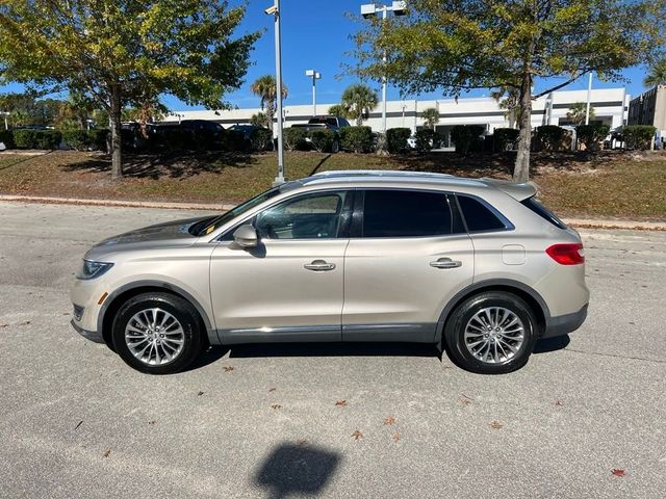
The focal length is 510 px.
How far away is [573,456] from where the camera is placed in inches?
121

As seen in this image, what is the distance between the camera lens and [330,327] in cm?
405

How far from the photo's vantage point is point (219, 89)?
1647 cm

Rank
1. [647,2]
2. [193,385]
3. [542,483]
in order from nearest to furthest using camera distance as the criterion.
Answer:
[542,483] → [193,385] → [647,2]

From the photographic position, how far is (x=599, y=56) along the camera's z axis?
13391 mm

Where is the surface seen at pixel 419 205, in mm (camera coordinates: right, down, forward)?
(703, -358, 4133)

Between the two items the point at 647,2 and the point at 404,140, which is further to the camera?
the point at 404,140

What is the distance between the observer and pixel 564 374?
4156 mm

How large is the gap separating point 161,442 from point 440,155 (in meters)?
18.6

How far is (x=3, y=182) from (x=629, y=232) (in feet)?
66.0

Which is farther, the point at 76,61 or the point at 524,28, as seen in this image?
the point at 76,61

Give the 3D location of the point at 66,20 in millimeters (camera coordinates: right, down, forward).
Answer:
(-8026, -6899, 15359)

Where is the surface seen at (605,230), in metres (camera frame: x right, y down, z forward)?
(6.19, -0.44, 11.62)

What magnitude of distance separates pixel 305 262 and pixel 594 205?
41.6 feet

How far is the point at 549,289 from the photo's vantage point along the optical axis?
401cm

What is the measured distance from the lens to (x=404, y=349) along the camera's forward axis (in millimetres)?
4656

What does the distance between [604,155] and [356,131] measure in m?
9.56

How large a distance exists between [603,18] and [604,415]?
1319cm

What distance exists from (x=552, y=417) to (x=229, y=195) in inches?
542

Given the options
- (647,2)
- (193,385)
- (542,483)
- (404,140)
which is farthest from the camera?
(404,140)

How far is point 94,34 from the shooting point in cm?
1465

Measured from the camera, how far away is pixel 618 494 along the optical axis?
275 cm

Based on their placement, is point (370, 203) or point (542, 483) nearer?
point (542, 483)
